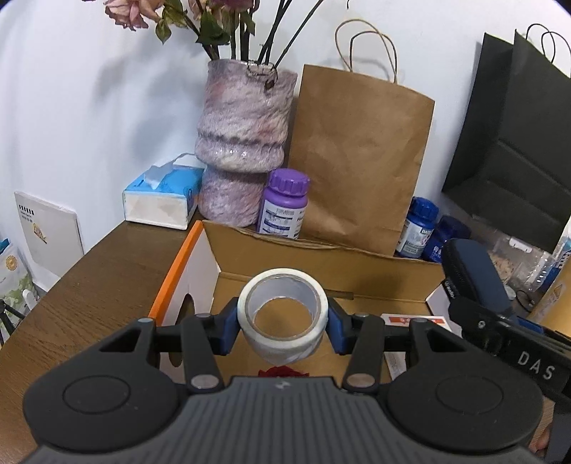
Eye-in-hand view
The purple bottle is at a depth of 355 mm.
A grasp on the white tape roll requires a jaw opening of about 45 mm.
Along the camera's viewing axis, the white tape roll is 150 mm out.
